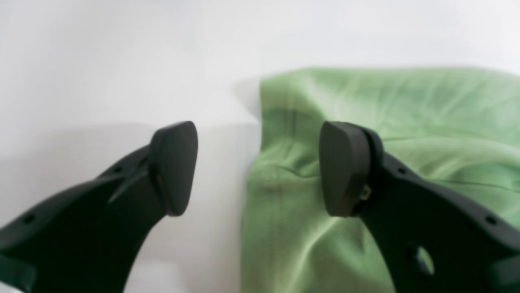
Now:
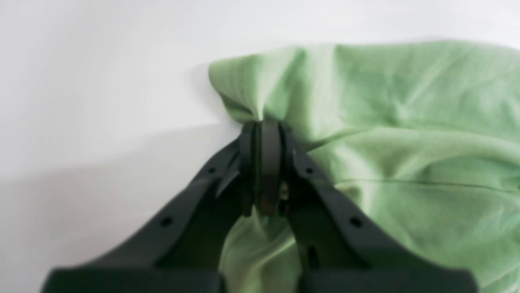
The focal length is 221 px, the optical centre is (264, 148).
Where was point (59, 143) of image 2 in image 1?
[143, 123]
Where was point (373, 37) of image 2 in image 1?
[413, 57]
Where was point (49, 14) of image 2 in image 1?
[151, 16]
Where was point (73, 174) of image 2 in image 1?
hidden
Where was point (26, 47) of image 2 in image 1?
[127, 41]
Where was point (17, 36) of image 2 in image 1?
[120, 32]
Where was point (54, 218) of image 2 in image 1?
hidden
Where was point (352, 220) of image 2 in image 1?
on the gripper
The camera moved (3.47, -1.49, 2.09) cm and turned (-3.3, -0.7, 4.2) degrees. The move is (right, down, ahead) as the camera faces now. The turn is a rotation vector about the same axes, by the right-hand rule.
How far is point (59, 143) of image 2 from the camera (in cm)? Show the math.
In image 1: (143, 123)
Lens distortion: small
Without the rotation = (143, 123) rotated by (3.3, 0.7, -4.2) degrees = (144, 119)
Disparity in x = 144 - 59 = 85 px
Pixels from centre = 144 - 264 = -120 px
Depth = (focal length * move right - pixels from centre * move ahead) / disparity = (221 * 3.47 - (-120) * 2.09) / 85 = (766.87 - (-250.8)) / 85 = 1017.67 / 85 = 12.0 cm
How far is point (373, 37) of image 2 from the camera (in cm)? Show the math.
In image 1: (413, 57)
Lens distortion: small
Without the rotation = (413, 57) rotated by (3.3, 0.7, -4.2) degrees = (413, 30)
Disparity in x = 413 - 373 = 40 px
Pixels from centre = 413 - 264 = 149 px
Depth = (focal length * move right - pixels from centre * move ahead) / disparity = (221 * 3.47 - 149 * 2.09) / 40 = (766.87 - 311.41) / 40 = 455.46 / 40 = 11.4 cm
